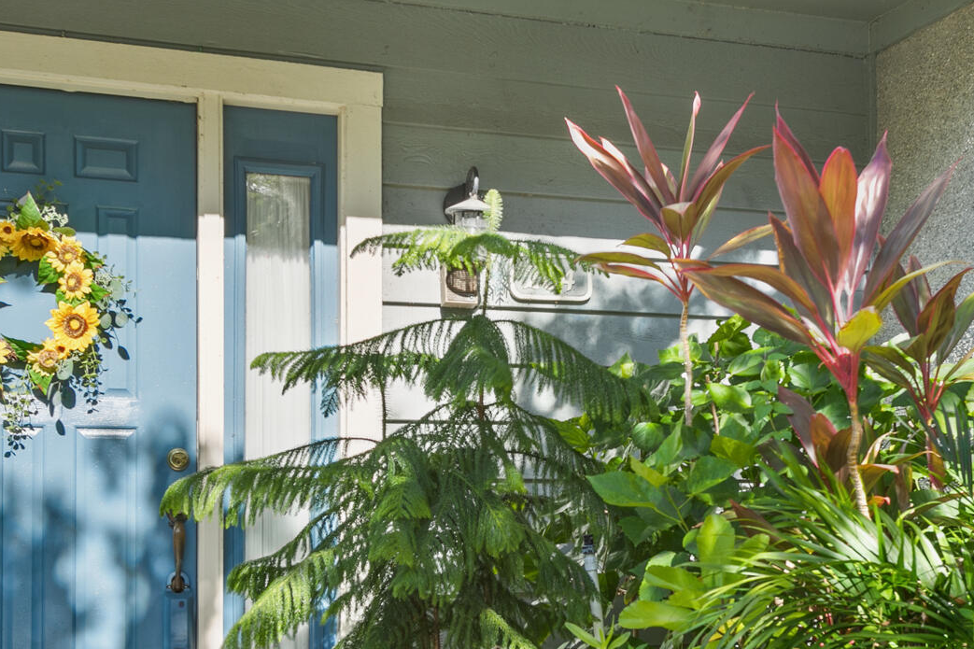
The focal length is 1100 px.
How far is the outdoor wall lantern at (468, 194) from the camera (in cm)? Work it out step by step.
Opposite edges: (471, 166), (471, 229)
Physical size ≈ 17.4 cm
Size in pixels = 229 - 166 = 63 px
Depth = focal length * physical size / size in pixels = 1100 * 17.4 / 63 = 303.8 cm
